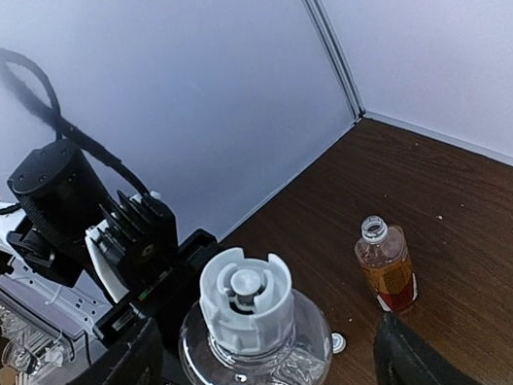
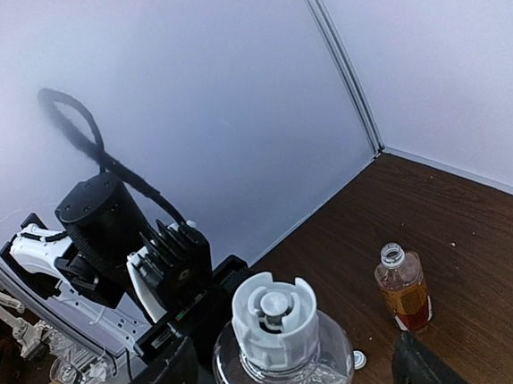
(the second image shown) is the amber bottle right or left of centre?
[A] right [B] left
[A] right

